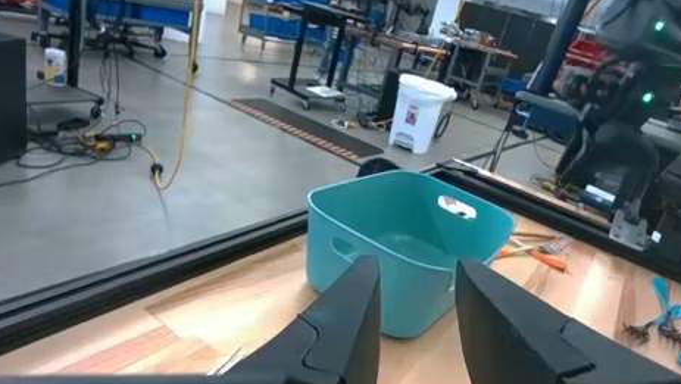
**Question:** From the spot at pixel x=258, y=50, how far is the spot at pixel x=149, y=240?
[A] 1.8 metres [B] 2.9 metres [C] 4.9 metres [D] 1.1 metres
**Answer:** [C]

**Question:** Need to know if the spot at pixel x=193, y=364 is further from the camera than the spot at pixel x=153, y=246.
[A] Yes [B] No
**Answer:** [B]

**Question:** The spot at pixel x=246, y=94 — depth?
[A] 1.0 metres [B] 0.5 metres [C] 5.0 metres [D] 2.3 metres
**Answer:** [C]

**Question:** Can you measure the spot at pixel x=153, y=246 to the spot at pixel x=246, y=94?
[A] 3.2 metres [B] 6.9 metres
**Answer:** [A]

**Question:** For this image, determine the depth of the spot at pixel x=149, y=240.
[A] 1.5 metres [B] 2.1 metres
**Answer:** [B]

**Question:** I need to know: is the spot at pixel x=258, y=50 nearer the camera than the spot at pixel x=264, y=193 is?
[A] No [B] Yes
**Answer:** [A]

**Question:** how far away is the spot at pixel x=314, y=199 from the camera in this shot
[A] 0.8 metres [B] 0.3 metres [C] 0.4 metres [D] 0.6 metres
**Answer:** [C]

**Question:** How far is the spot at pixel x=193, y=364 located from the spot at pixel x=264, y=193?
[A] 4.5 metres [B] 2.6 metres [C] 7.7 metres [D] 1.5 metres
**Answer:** [B]

